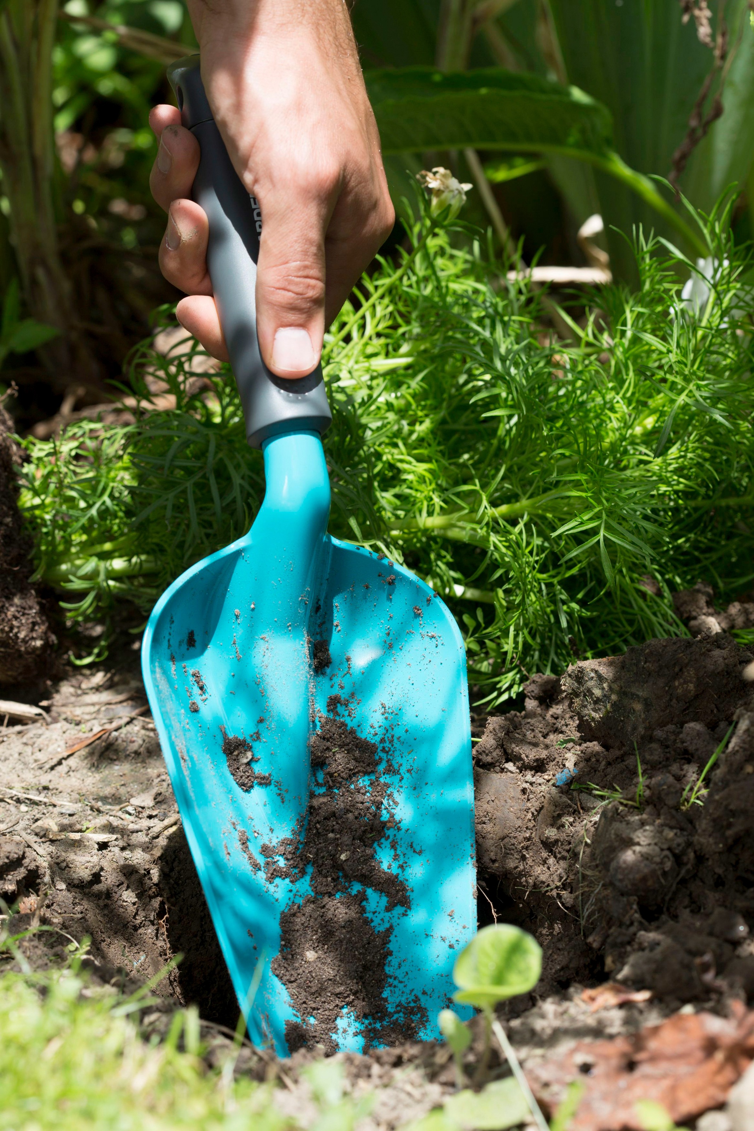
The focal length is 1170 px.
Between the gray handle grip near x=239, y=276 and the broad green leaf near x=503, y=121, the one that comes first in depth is the gray handle grip.
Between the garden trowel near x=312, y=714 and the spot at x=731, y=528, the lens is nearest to the garden trowel near x=312, y=714.
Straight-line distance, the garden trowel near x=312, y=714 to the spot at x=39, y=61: 0.35 meters.
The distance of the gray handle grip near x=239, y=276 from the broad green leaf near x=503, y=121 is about 0.19 meters.
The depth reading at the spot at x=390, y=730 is 0.39 meters.
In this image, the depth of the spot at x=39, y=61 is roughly 0.54 meters.
